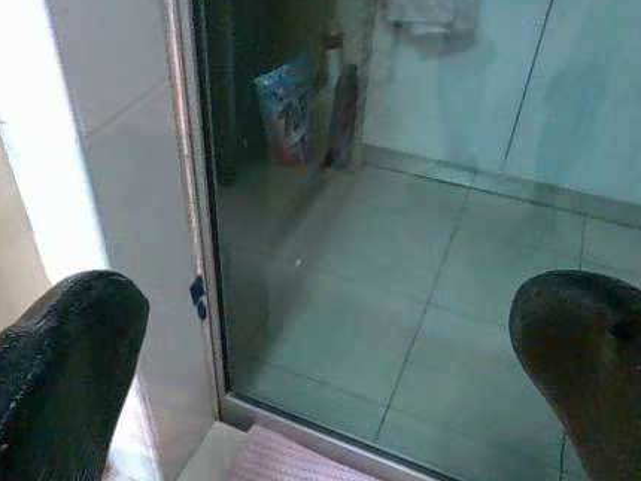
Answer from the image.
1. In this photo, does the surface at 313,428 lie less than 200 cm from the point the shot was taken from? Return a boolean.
true
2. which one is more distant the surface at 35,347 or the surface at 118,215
the surface at 118,215
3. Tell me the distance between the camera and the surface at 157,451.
approx. 77.2 cm
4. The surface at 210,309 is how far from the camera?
approx. 78.3 cm
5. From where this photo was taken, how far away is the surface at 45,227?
approx. 52.4 cm
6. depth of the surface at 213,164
approx. 65.4 cm
